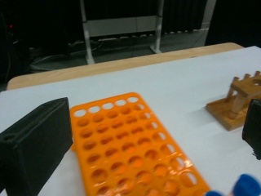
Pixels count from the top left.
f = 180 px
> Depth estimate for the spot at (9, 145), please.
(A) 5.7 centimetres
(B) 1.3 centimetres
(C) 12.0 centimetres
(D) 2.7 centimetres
(A)
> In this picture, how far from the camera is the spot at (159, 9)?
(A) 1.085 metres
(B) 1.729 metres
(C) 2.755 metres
(B)
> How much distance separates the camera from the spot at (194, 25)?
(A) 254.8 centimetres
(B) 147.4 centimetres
(A)
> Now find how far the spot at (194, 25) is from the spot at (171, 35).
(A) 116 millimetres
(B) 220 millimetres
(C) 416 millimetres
(C)
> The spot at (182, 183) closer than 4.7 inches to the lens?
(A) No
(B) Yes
(A)
